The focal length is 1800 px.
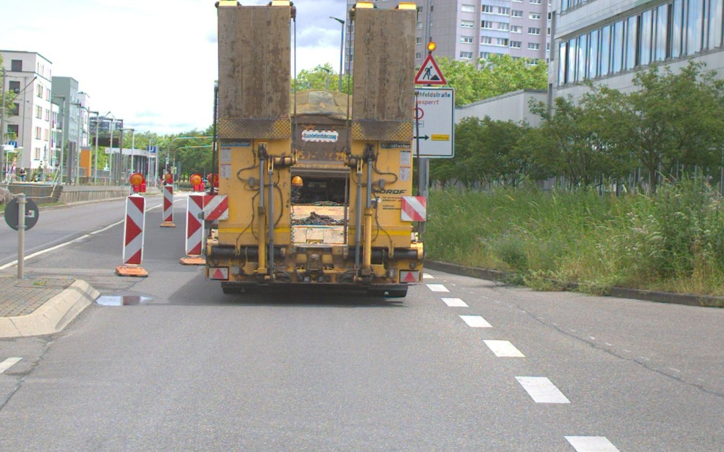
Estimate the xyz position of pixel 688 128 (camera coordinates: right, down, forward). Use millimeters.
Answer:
(6028, -1799, 33349)

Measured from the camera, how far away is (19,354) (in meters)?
15.0

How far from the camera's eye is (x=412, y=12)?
2013 cm

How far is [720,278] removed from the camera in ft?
72.6

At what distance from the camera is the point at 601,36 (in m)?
74.1

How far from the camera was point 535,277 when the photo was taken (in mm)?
25235

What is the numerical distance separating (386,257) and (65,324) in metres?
4.50

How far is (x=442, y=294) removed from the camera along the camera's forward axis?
77.9 ft

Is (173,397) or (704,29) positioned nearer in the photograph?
(173,397)

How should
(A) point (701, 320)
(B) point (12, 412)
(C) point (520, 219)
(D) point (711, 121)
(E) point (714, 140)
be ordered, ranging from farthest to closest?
(E) point (714, 140)
(D) point (711, 121)
(C) point (520, 219)
(A) point (701, 320)
(B) point (12, 412)

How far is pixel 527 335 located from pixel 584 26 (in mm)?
62258

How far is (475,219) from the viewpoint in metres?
34.4

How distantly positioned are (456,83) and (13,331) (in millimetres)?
26476

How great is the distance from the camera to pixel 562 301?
74.6ft

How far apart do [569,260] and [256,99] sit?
22.7 feet

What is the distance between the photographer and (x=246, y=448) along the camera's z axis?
32.7 ft

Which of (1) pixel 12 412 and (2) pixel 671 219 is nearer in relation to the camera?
(1) pixel 12 412

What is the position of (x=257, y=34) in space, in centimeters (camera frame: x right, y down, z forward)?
(-116, -212, 1999)

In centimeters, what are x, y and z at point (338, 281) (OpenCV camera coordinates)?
(-27, 63, 2043)

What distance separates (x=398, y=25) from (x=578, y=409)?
891cm

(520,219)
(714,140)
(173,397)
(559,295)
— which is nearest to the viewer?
(173,397)

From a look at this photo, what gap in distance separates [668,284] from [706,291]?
87 centimetres

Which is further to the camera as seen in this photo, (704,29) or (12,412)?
(704,29)
